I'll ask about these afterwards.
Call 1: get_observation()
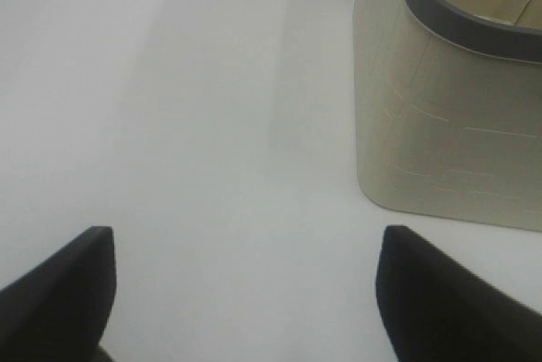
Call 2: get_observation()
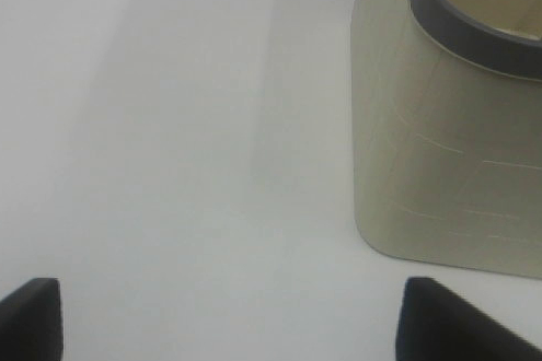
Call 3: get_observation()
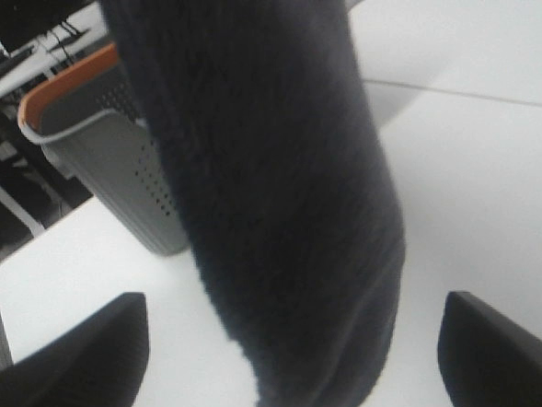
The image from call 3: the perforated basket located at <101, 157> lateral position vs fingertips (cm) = 17.5 to the left
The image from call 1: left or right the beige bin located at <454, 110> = right
